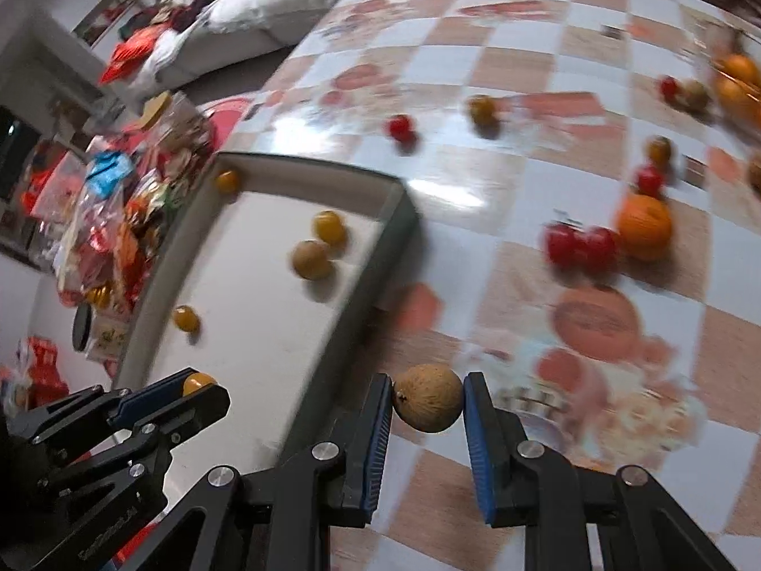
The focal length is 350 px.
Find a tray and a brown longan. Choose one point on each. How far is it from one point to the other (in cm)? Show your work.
Tray: pixel (252, 319), depth ≈ 23.1 cm
Brown longan: pixel (427, 405), depth ≈ 10.8 cm
Gap across the image ≈ 12.7 cm
Depth gap = 23.1 − 10.8 = 12.3 cm
Straight-line distance = √(gap across the image² + depth gap²) = √(12.7² + 12.3²) = 17.7 cm
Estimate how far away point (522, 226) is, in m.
0.202
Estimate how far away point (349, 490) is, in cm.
6.5
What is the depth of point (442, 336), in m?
0.196
